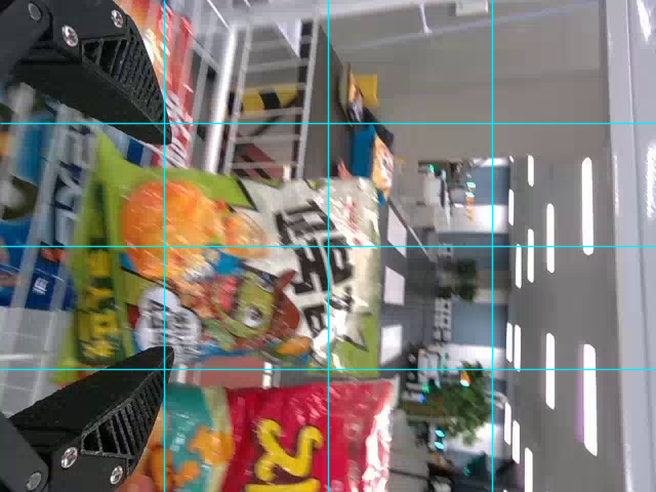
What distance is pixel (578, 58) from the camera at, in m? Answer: ~1.414 m
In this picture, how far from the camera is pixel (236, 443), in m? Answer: ~0.262 m
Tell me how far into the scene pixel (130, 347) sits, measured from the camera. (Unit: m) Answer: ~0.249 m
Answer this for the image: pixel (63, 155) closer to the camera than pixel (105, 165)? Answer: no
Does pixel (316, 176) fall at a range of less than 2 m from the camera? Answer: yes
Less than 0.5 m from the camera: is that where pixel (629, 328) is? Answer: yes
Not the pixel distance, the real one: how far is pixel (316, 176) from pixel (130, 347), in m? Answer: ~0.974 m
